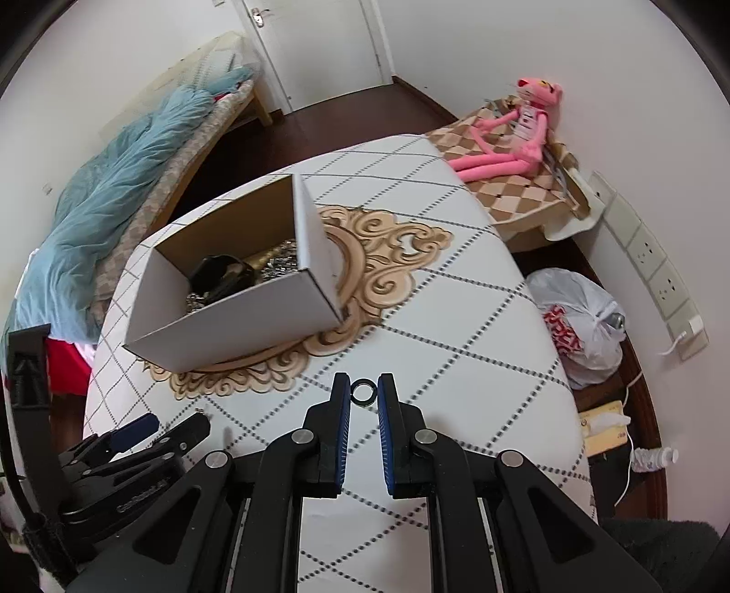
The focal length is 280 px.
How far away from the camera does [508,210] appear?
525 millimetres

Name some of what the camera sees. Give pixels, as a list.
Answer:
- small dark ring (363,392)

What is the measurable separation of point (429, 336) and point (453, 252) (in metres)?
0.08

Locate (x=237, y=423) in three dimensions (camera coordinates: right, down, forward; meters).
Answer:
(-0.097, 0.088, 0.191)

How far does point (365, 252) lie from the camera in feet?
0.80

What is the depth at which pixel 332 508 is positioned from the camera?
5.78 inches

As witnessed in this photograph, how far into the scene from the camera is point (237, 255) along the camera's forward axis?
27.2cm

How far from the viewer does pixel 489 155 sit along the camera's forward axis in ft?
1.94

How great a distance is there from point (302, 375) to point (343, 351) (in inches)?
1.40

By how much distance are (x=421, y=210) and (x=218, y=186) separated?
160.7 cm

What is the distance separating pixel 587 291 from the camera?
445mm

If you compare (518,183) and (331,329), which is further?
(518,183)

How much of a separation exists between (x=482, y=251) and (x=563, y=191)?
548 mm

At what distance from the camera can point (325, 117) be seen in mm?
1589

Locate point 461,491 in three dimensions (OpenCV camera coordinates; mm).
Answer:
(22, 40, 50)

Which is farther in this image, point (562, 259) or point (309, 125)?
point (309, 125)

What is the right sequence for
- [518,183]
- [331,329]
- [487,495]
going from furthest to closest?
[518,183] → [331,329] → [487,495]

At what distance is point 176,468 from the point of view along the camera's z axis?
0.11 meters
